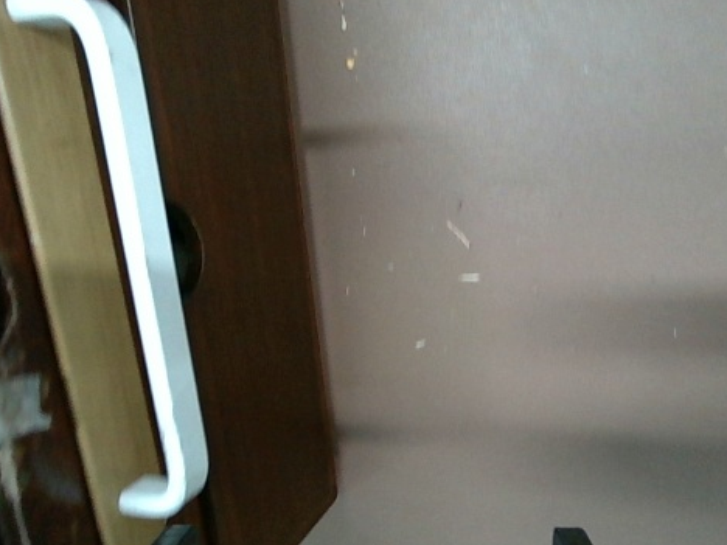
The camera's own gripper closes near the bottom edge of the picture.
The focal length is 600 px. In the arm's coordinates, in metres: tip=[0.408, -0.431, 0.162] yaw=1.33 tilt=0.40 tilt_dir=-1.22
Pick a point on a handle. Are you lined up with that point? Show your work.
Handle: at (52, 5)
Going straight down, the gripper lands at: (500, 339)
Gap right in the picture ≈ -0.098 m
Gap up in the picture ≈ 0.143 m
Picture right, in the arm's axes = (cos(yaw), sin(yaw)) = (cos(1.33), sin(1.33)) = (0.238, 0.971)
Picture up, in the arm's axes = (-sin(yaw), cos(yaw)) = (-0.971, 0.238)
Move = gap right * picture right + gap up * picture up = -0.098 * (0.238, 0.971) + 0.143 * (-0.971, 0.238) = (-0.162, -0.061) m
Target = tip + move = (0.408, -0.431) + (-0.162, -0.061) = (0.246, -0.492) m
Distance to move = sqrt((-0.162)^2 + (-0.061)^2) = 0.173 m
Lined up (within 0.02 m)? 0.173 >= 0.02, so no
